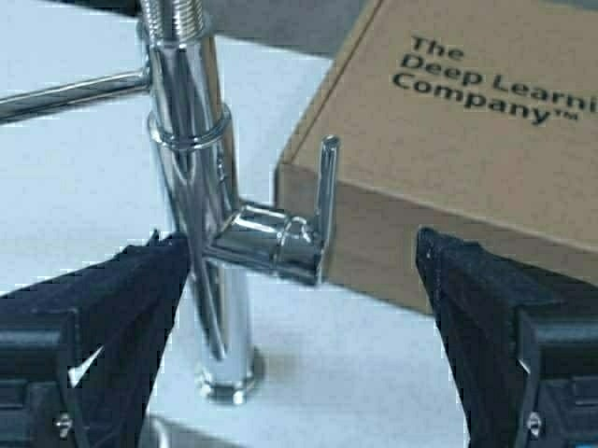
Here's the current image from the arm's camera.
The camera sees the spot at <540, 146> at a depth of 46.6 cm.
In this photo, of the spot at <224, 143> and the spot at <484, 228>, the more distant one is the spot at <484, 228>.
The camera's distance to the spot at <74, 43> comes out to 75.0 cm.
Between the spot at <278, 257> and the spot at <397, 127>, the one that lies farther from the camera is the spot at <397, 127>.
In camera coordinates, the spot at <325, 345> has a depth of 48.6 cm.
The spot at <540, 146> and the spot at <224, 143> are 28.9 cm apart.
